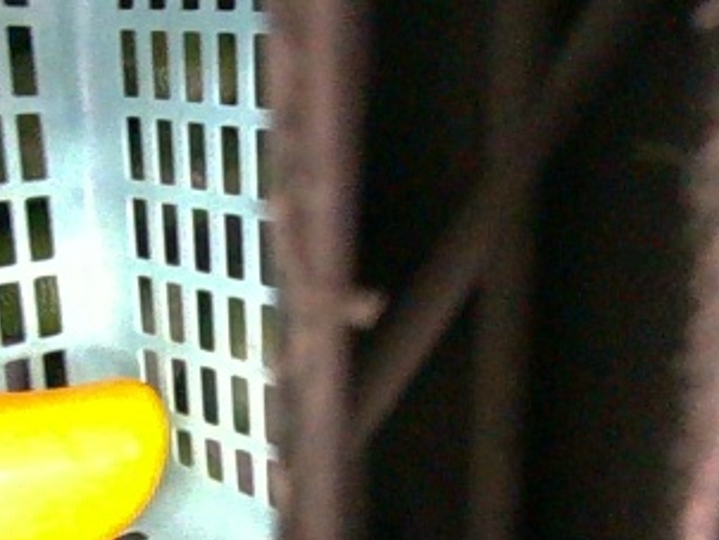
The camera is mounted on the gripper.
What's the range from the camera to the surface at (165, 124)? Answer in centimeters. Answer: Maybe 30.4 centimeters.
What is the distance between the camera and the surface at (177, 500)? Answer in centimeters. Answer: The depth is 33.0 centimeters.
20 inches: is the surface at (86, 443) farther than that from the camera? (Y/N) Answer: N
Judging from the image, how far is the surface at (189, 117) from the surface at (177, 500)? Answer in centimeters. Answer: Looks like 13.0 centimeters.
